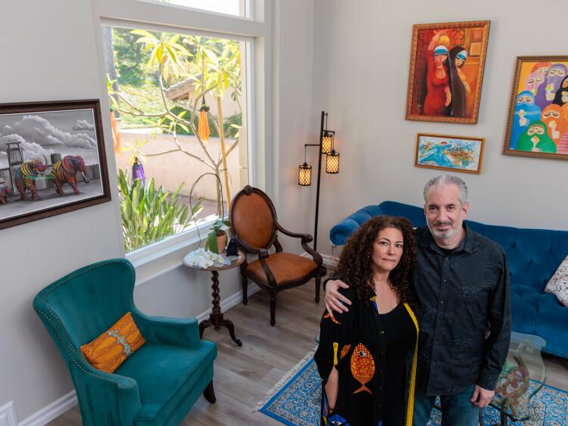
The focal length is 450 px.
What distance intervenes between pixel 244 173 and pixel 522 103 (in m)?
2.57

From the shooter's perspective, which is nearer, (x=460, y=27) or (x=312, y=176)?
(x=460, y=27)

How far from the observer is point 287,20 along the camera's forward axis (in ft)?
14.0

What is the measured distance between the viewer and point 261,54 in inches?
164

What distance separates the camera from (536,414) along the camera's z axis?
2918mm

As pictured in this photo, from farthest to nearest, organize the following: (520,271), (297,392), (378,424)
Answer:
(520,271) > (297,392) > (378,424)

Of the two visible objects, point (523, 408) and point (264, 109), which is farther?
point (264, 109)

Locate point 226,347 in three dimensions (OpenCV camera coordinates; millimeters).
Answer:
(-463, 1089, 3620)

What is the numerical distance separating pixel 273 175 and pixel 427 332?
9.75 ft

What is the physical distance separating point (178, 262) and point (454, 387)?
7.89 feet

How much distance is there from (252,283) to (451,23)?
3062mm

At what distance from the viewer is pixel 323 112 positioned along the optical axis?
4.75m

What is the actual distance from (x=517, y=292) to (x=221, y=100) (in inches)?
118

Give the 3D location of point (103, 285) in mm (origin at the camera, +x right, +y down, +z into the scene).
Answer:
(-1123, 450, 2763)

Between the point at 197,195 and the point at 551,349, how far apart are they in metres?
3.04

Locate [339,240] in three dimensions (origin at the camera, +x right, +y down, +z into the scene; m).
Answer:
(0.51, 0.25, 4.10)

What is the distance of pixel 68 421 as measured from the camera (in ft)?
9.22

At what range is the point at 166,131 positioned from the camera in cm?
359

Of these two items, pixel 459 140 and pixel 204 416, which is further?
pixel 459 140

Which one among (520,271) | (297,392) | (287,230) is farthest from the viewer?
(287,230)

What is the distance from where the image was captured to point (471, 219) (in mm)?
4320

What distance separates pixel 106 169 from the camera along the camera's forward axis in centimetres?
291

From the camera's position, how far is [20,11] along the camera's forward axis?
233 cm
